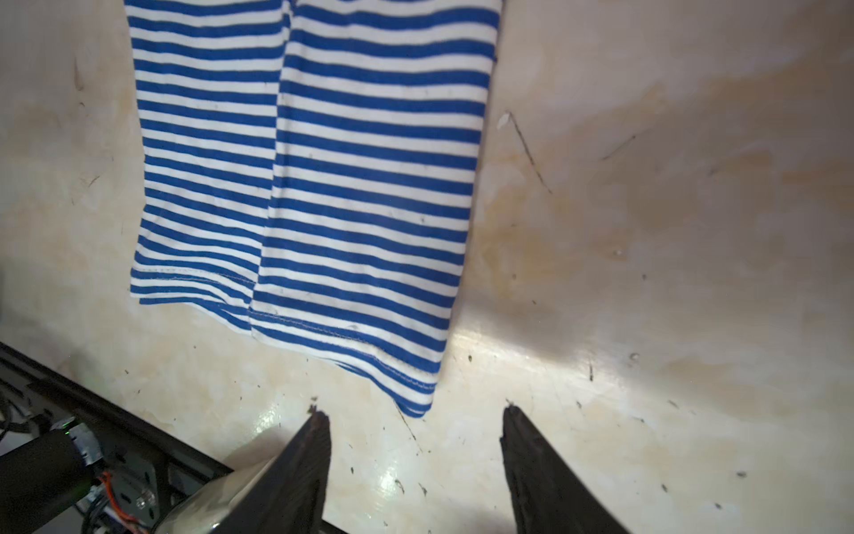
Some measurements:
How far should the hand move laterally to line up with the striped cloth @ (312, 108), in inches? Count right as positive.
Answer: -2.0
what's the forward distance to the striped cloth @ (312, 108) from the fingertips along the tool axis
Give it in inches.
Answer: 3.5
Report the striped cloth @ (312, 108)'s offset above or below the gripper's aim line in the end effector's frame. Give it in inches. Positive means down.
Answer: -3.3
